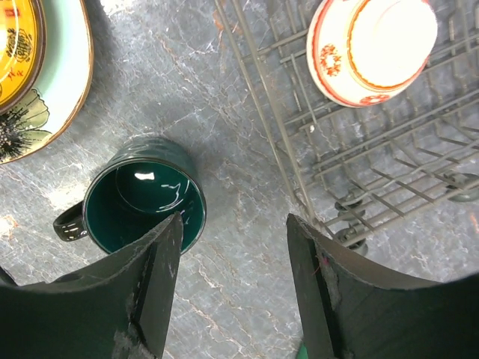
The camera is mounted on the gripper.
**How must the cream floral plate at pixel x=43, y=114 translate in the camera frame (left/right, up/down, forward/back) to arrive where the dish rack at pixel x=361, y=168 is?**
29.7 centimetres to the right, 3.9 centimetres down and 10.6 centimetres forward

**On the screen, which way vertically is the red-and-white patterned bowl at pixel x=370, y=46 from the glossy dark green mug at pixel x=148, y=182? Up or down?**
Up

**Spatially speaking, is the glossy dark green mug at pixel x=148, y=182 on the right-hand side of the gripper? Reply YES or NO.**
NO

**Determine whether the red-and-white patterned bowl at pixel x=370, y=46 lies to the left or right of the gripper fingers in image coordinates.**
Right

